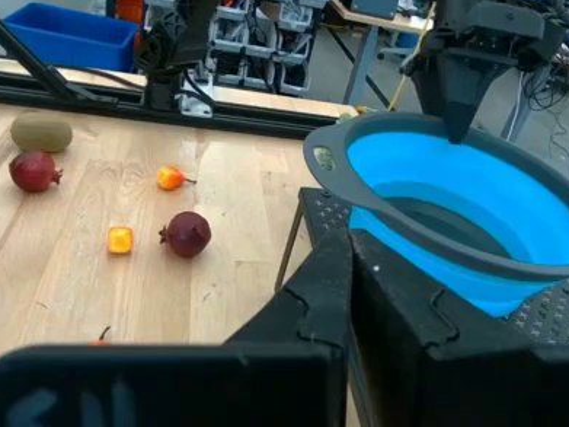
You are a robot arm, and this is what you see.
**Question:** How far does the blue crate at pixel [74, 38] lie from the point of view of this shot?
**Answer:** about 2.19 m

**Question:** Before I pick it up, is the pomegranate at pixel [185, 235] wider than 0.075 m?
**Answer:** no

